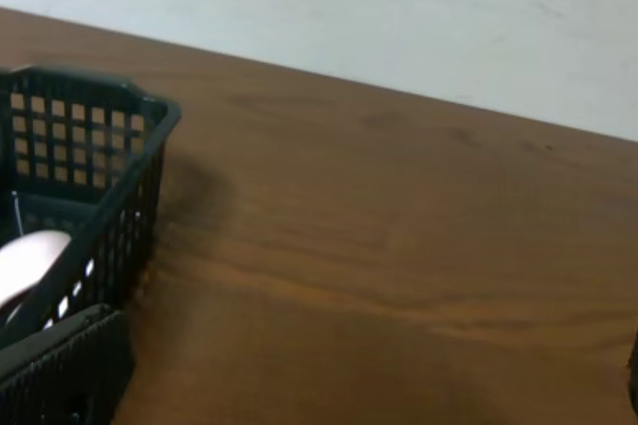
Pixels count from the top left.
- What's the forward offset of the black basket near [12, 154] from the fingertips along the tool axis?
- 23.0 cm
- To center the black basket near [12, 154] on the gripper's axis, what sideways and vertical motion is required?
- left by 22.9 cm, down by 6.4 cm
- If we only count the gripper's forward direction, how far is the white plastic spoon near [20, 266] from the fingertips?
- 16.1 cm
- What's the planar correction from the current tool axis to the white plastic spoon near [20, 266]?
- left by 19.1 cm, down by 9.9 cm
